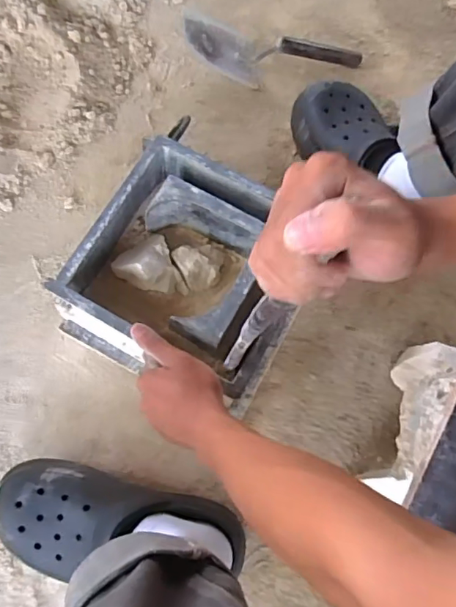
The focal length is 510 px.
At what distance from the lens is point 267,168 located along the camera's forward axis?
74.5 cm

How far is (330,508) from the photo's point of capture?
263 mm

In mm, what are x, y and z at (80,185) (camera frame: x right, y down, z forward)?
(-214, -170, 714)

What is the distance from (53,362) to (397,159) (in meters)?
0.493

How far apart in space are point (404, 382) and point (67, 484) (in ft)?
1.345

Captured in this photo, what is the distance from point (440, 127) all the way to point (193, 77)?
15.70 inches

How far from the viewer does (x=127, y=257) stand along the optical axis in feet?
1.917

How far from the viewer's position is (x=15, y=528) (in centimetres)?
52.8

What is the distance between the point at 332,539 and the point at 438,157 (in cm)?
45.5

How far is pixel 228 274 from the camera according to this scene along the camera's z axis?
622 millimetres

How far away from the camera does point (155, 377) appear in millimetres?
497

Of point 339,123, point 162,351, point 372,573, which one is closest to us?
point 372,573

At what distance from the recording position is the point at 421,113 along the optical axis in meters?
0.586

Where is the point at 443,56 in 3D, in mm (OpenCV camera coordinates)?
(343, -401, 848)

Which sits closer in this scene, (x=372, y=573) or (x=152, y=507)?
(x=372, y=573)

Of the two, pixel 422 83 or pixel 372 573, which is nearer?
pixel 372 573

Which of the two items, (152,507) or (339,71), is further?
(339,71)

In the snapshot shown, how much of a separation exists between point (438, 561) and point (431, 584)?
0.44 inches

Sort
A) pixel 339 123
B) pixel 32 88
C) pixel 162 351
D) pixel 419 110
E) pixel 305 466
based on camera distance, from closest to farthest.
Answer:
pixel 305 466 → pixel 162 351 → pixel 419 110 → pixel 339 123 → pixel 32 88

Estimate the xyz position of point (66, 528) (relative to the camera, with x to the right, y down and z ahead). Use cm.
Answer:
(-16.7, 23.0, 52.1)

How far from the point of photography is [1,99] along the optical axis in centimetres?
73.9

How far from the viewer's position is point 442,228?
0.292 metres

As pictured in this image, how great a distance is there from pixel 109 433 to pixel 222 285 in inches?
8.96
